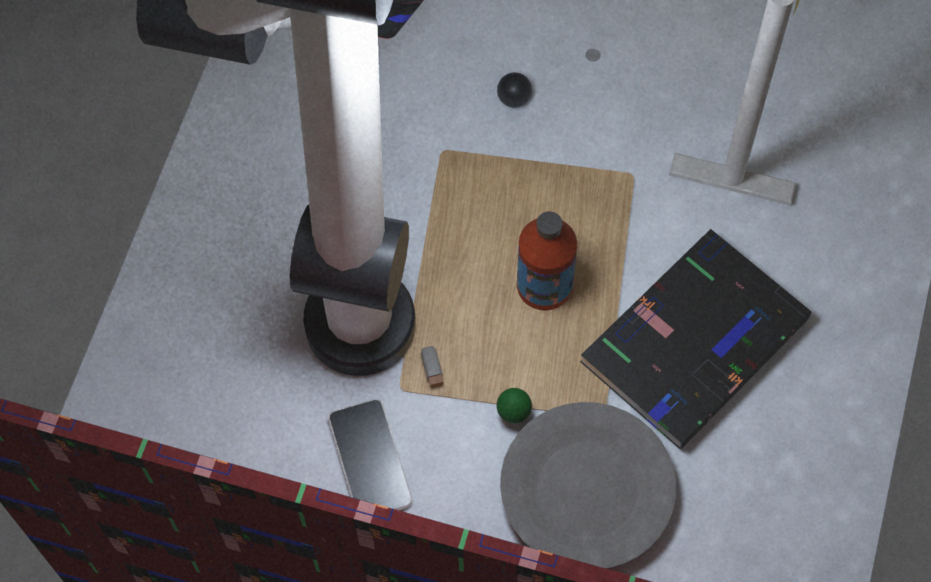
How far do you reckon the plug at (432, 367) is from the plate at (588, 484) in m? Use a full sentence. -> The segment joining the plug at (432, 367) and the plate at (588, 484) has a length of 0.24 metres.
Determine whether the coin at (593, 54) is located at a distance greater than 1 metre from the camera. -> Yes
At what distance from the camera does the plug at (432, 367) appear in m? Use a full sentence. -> The estimated depth of the plug at (432, 367) from the camera is 2.12 metres.
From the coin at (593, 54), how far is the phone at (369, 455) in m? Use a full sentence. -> As the crow flies, the coin at (593, 54) to the phone at (369, 455) is 0.63 metres.
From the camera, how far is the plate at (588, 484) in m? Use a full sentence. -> In camera coordinates, the plate at (588, 484) has a depth of 2.07 metres.
